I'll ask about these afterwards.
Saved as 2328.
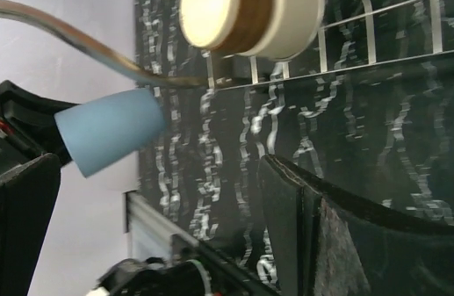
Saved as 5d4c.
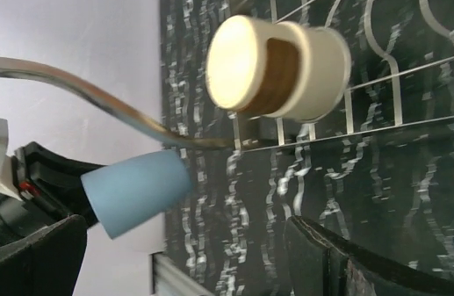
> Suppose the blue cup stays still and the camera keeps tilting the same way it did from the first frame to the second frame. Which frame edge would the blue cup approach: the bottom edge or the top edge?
the bottom edge
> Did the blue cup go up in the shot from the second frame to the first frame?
yes
